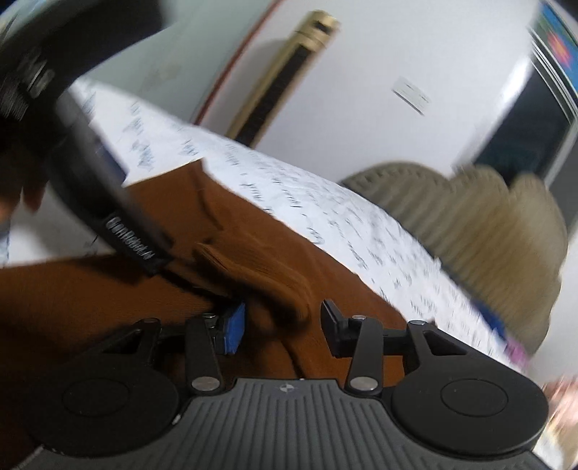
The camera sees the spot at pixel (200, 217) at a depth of 21.1 cm.
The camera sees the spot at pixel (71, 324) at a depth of 9.9 cm.
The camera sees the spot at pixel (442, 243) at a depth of 116.0 cm.
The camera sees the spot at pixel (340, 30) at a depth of 89.4 cm.
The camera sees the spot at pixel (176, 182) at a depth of 21.6 cm.
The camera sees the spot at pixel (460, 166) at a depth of 105.5 cm.
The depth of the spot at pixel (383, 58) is 92.1 cm.
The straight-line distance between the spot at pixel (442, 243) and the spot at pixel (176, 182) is 128.3 cm.
